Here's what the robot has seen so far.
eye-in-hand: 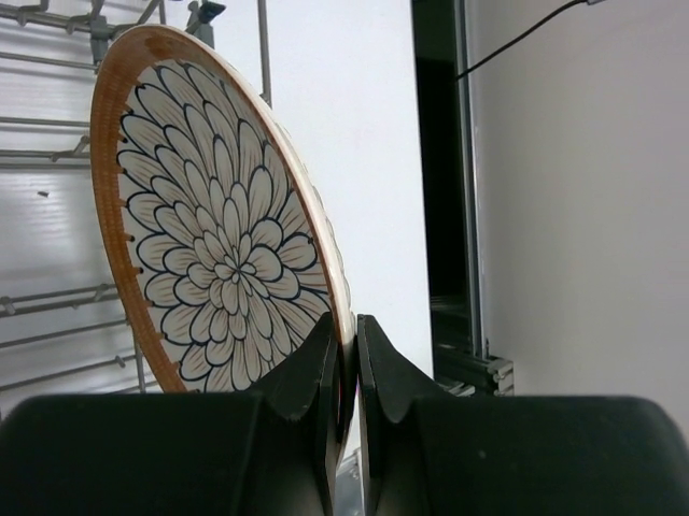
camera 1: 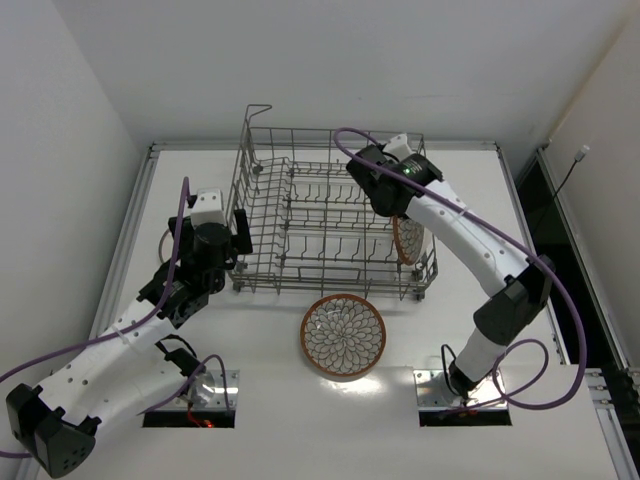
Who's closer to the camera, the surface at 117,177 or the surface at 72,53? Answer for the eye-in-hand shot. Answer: the surface at 117,177
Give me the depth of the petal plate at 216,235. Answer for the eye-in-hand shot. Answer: 205 mm
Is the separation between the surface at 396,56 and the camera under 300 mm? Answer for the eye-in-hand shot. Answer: no
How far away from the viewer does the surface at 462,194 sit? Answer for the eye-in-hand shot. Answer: 732 mm
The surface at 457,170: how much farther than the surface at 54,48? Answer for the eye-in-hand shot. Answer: 437 mm
